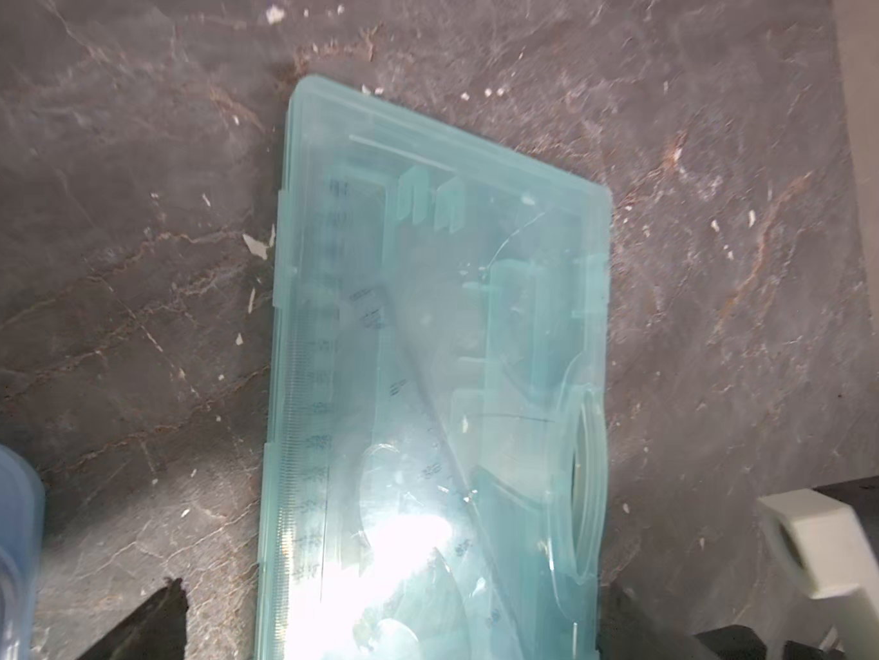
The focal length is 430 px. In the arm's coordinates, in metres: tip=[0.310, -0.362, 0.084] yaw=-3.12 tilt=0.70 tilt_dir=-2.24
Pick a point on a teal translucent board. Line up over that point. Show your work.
Teal translucent board: pixel (436, 468)
Going straight down, the gripper lands at: (309, 532)
Error right in the picture: about 0.052 m
Error up in the picture: about 0.017 m
Picture right, in the arm's axes = (cos(yaw), sin(yaw)) = (cos(-3.12), sin(-3.12)) = (-1.000, -0.022)
Picture up, in the arm's axes = (-sin(yaw), cos(yaw)) = (0.022, -1.000)
Move = error right * picture right + error up * picture up = 0.052 * (-1.000, -0.022) + 0.017 * (0.022, -1.000) = (-0.052, -0.018) m
Target = tip + move = (0.310, -0.362) + (-0.052, -0.018) = (0.258, -0.380) m
Length of the move = sqrt((-0.052)^2 + (-0.018)^2) = 0.055 m
Already lined up (within 0.02 m)? 0.055 >= 0.02, so no
